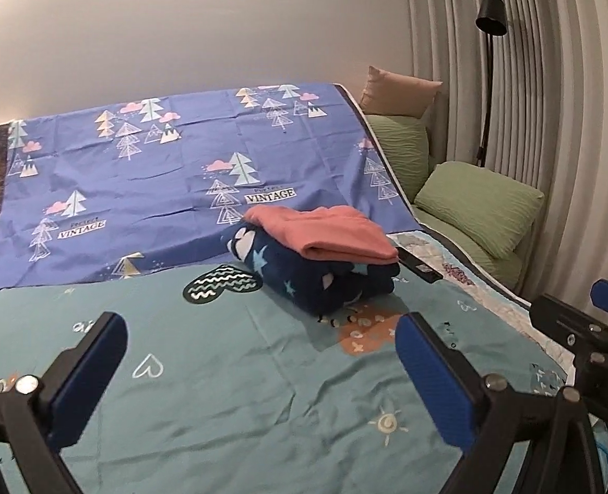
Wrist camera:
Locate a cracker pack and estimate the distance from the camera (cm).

no cracker pack in this image

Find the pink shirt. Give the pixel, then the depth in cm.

(x=329, y=238), 46.3 centimeters

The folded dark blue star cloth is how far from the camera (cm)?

46.9 centimeters

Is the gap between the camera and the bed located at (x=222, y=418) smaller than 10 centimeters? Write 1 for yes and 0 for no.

0

